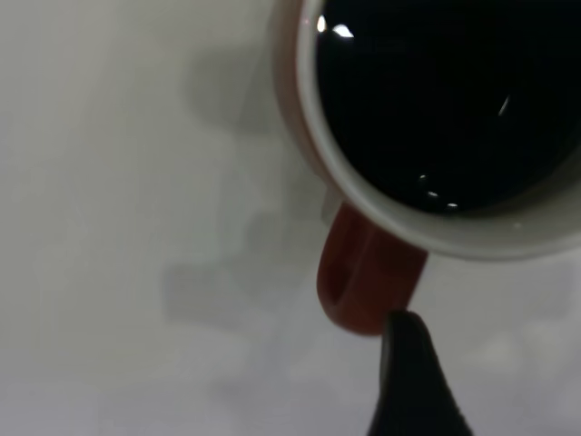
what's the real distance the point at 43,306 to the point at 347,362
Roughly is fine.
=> about 13 centimetres
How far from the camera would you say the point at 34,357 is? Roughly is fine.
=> about 24 centimetres
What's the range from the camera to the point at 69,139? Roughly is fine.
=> about 21 centimetres
